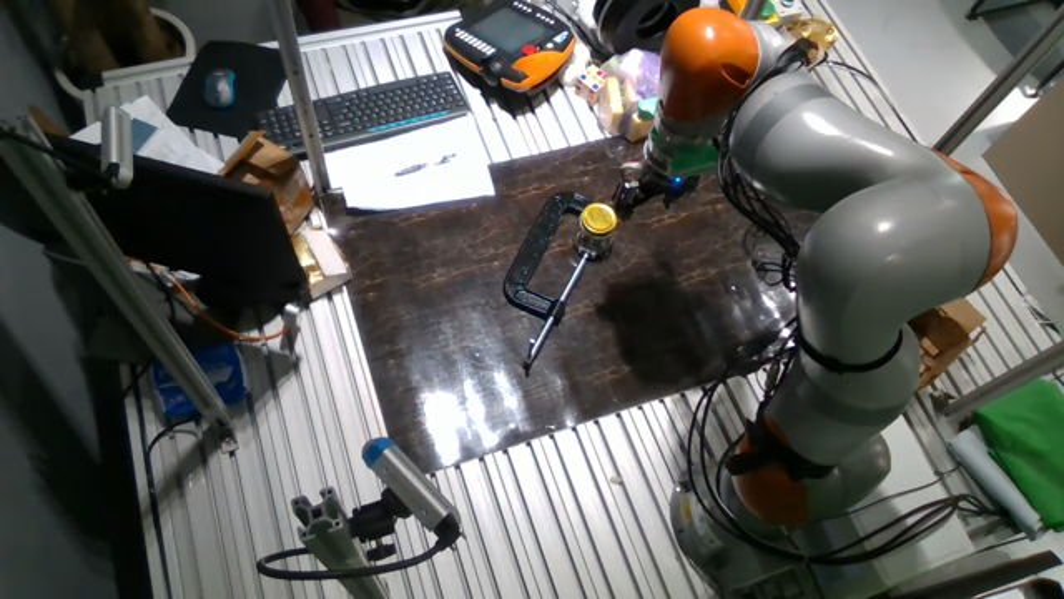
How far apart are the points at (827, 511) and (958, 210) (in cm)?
43.0
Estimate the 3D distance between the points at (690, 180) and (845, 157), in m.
0.471
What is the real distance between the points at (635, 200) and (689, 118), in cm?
24.6
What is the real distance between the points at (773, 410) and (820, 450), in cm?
7.4
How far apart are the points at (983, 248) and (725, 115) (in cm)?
41.7
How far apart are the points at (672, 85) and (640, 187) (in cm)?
25.2
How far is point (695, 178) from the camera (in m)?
1.269
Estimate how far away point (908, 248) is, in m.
0.690
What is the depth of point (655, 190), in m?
1.245
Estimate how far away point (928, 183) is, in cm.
72.5
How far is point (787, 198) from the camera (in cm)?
86.0
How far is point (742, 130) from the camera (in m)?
0.879
